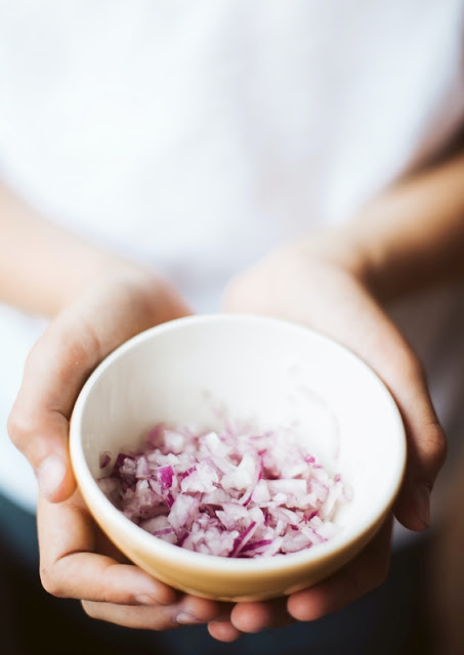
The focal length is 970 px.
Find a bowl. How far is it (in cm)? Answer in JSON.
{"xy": [260, 397], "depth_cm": 40.9}
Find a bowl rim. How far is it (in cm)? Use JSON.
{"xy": [211, 559], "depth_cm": 30.5}
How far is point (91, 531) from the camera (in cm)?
35.5
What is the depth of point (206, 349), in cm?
39.7
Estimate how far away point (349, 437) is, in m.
0.376
